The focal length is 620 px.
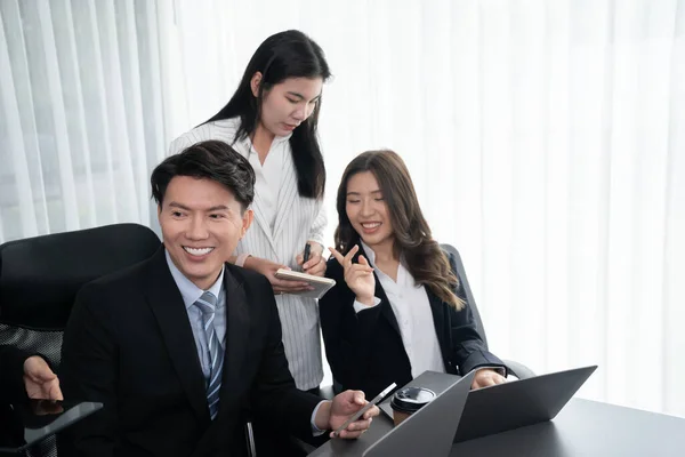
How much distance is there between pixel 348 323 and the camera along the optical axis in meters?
1.74

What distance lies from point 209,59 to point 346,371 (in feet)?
5.73

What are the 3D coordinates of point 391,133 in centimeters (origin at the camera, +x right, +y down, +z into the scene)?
(21, -40, 261)

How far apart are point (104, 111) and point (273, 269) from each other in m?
1.29

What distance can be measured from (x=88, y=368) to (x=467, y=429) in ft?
2.45

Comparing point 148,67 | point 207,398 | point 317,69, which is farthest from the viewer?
point 148,67

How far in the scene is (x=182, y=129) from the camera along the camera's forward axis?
2.83 metres

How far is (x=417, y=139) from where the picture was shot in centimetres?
255

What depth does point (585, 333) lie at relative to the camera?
229 cm

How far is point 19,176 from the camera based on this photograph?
223 cm

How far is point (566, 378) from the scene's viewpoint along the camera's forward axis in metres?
1.17

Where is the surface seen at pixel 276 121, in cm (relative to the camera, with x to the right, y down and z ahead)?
(-19, -31, 178)

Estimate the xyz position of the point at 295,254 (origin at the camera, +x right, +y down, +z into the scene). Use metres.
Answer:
(-0.15, 0.08, 1.91)

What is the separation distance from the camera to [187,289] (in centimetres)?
134

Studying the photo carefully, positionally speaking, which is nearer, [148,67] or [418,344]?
[418,344]

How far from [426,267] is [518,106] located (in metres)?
0.85

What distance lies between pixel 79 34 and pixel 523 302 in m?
2.02

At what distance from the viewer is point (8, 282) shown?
4.42 ft

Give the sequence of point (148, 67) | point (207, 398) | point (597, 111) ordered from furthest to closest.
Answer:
point (148, 67) → point (597, 111) → point (207, 398)

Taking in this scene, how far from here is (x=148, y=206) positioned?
2.69 meters

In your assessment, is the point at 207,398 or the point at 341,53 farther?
the point at 341,53

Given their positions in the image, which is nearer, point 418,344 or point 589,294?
point 418,344

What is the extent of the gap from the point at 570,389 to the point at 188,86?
2234 mm
